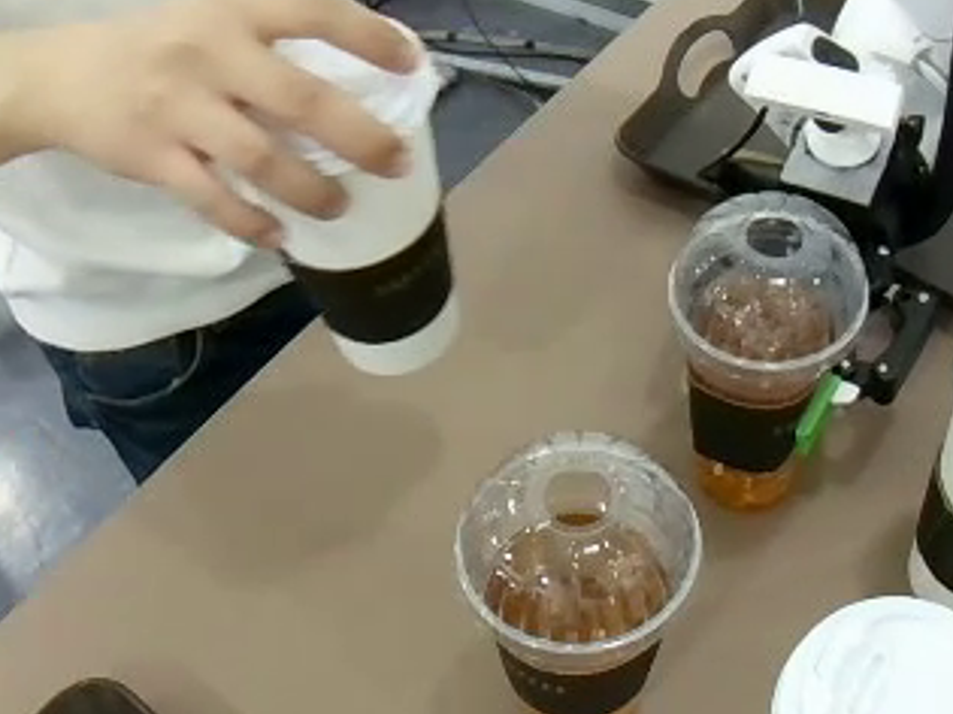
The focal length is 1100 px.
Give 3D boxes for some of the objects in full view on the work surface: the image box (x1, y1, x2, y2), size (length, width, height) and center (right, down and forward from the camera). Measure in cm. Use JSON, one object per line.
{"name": "clear plastic cup", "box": [669, 194, 868, 511], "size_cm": [8.6, 7.3, 16.5], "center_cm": [13.8, 1.1, 53.0]}

